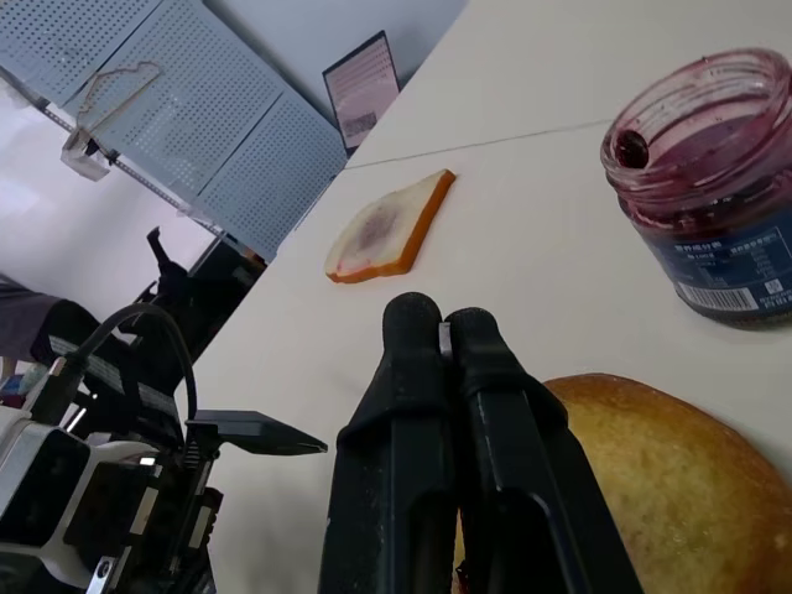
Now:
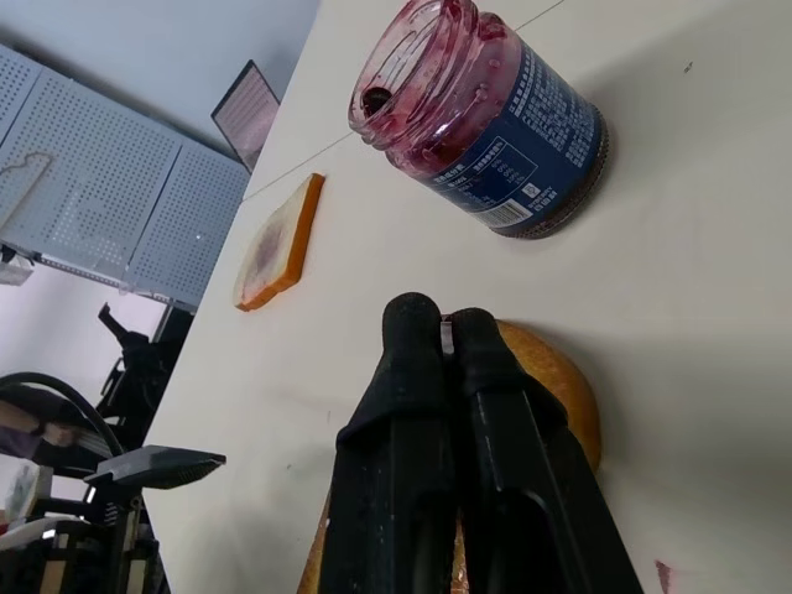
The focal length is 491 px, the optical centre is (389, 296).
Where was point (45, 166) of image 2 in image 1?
[153, 77]
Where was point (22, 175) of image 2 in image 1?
[131, 79]
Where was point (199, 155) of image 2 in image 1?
[296, 106]
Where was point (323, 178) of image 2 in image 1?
[454, 177]
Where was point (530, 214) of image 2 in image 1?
[755, 307]
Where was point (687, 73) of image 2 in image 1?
out of view
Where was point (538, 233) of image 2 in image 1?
[748, 325]
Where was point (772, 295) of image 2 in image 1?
out of view
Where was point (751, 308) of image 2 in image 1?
out of view
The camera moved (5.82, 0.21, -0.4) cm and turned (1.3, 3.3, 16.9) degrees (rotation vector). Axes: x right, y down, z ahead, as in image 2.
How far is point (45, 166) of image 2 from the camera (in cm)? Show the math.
Match in image 1: (153, 77)
Lens distortion: small
With the camera's turn undone = (153, 77) rotated by (-1.3, -3.3, -16.9) degrees = (66, 167)
Disparity in x = 66 - 45 = 21 px
Pixels from centre = 66 - 389 = -323 px
Depth = (focal length · move right - pixels from centre · move ahead) / disparity = (491 · 5.82 - (-323) · (-0.4)) / 21 = (2857.62 - 129.2) / 21 = 2728.42 / 21 = 129.9 cm
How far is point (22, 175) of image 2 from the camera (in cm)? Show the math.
Match in image 1: (131, 79)
Lens distortion: small
With the camera's turn undone = (131, 79) rotated by (-1.3, -3.3, -16.9) degrees = (44, 175)
Disparity in x = 44 - 22 = 22 px
Pixels from centre = 44 - 389 = -345 px
Depth = (focal length · move right - pixels from centre · move ahead) / disparity = (491 · 5.82 - (-345) · (-0.4)) / 22 = (2857.62 - 138) / 22 = 2719.62 / 22 = 123.6 cm
